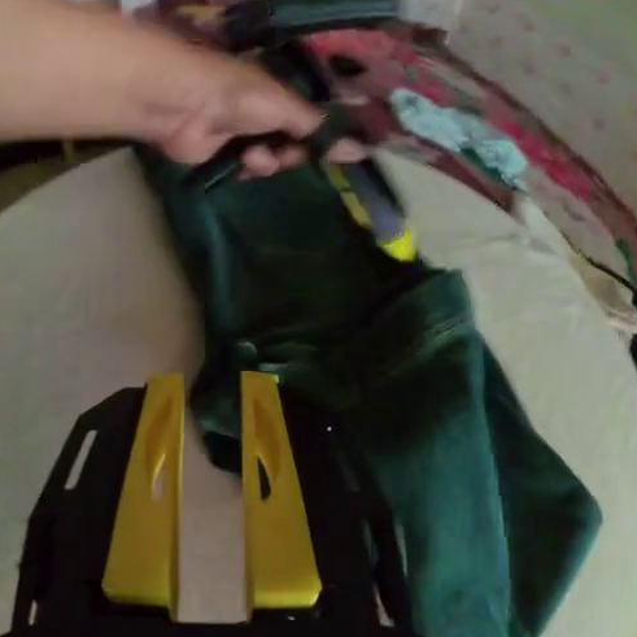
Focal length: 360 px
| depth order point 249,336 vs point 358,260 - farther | point 358,260 |
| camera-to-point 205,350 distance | 27.5 cm |
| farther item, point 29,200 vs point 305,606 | point 29,200 |
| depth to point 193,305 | 29.8 cm |
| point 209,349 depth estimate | 27.3 cm |
